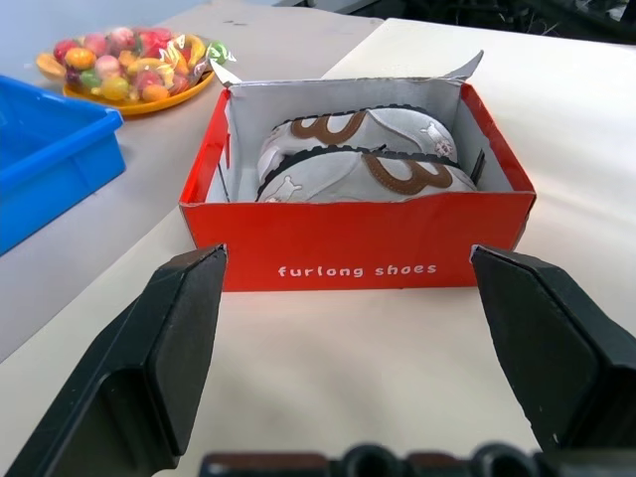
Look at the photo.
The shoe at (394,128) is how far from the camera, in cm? 28.7 cm
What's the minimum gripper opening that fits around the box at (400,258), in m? 0.192 m
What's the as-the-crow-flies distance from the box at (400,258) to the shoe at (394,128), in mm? 108 mm
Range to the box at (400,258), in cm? 23.3 cm
